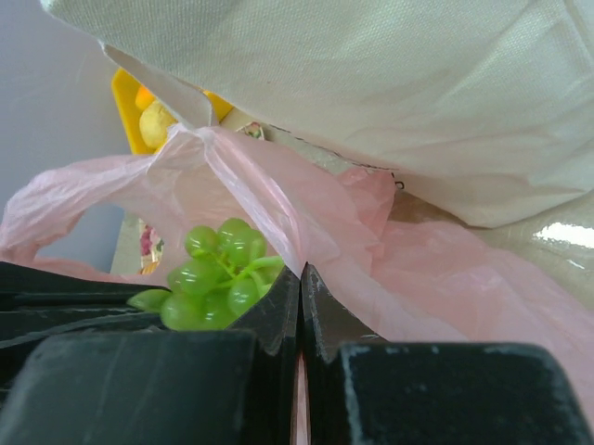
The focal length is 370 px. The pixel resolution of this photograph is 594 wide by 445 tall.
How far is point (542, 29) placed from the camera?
13.0 centimetres

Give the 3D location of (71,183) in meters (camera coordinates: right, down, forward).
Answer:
(-0.120, -0.023, 0.186)

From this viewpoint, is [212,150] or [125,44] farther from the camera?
[212,150]

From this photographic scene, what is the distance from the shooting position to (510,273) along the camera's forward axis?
1.027ft

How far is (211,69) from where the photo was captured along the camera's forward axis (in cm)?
12.7

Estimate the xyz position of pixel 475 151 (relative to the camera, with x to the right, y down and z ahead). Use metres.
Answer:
(0.099, -0.044, 0.209)

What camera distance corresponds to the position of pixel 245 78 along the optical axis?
13.2cm

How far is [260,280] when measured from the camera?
162 millimetres

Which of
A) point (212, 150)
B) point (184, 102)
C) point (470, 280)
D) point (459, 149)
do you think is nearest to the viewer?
point (212, 150)

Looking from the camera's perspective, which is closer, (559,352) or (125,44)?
(125,44)

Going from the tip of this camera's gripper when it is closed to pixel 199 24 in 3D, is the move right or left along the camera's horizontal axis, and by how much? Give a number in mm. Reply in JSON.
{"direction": "left", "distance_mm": 30}

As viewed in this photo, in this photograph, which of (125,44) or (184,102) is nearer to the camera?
(125,44)

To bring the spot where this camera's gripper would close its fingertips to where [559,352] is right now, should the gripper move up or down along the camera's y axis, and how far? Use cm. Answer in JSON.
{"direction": "down", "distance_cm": 7.9}

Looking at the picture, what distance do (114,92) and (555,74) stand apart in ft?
2.313

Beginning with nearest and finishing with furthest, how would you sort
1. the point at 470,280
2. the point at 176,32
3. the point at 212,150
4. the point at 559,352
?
the point at 176,32, the point at 212,150, the point at 559,352, the point at 470,280

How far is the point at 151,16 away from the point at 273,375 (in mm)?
105

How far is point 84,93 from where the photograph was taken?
2.116ft

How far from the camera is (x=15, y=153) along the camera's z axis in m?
0.582

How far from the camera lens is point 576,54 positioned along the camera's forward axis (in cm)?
14.4

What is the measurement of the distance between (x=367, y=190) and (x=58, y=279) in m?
0.247

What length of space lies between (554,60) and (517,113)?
1.03 inches

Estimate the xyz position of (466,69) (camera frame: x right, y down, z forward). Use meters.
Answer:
(0.061, -0.060, 0.137)

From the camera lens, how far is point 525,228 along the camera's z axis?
0.321 metres

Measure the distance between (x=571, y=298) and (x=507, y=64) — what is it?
23.9cm

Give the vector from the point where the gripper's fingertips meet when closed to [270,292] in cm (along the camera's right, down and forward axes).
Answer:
(-0.9, 0.2, -3.8)

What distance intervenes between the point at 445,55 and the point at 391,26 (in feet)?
0.087

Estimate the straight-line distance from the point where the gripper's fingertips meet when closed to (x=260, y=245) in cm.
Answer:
2.9
